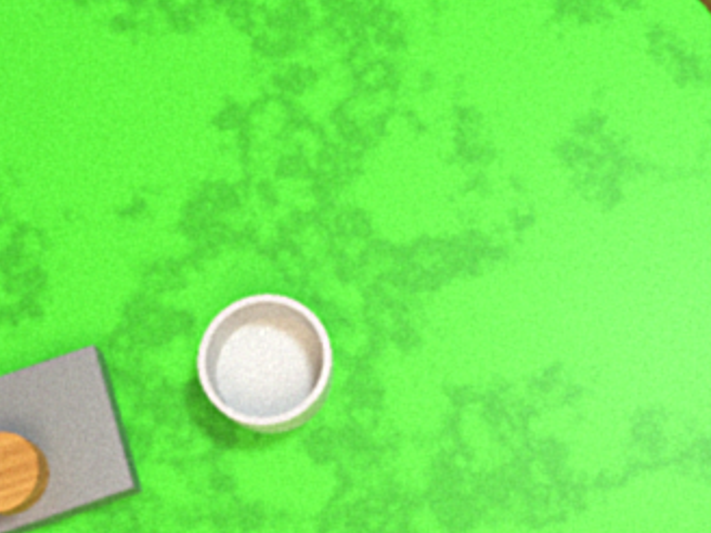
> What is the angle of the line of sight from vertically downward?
17 deg
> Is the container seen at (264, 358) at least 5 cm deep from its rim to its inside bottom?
no
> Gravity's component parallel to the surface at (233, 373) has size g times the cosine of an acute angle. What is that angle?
90 deg
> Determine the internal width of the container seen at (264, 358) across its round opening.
5 cm
